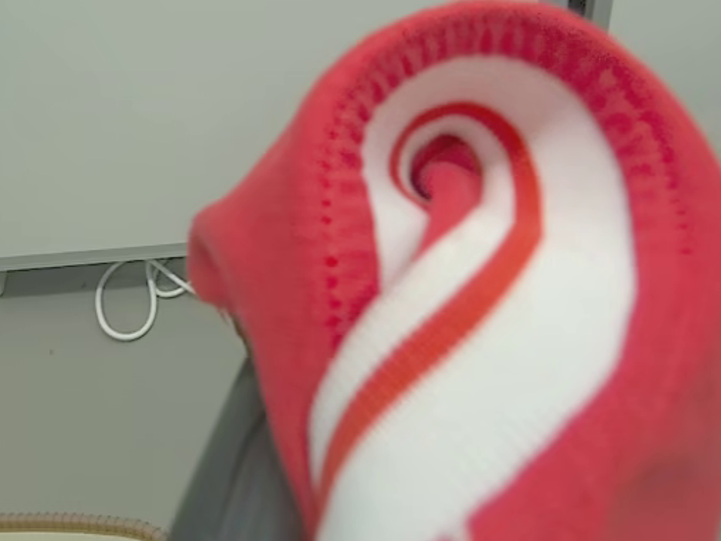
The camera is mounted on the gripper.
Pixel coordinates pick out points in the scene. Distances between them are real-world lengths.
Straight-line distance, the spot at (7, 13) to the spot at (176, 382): 0.412 m.
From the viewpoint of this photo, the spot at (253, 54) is 0.678 m away.
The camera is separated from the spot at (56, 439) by 0.718 m.
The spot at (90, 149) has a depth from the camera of 0.739 m.
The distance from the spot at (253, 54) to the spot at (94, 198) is 0.257 m.
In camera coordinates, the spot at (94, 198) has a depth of 0.779 m.
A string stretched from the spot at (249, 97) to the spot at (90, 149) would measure 0.187 m.
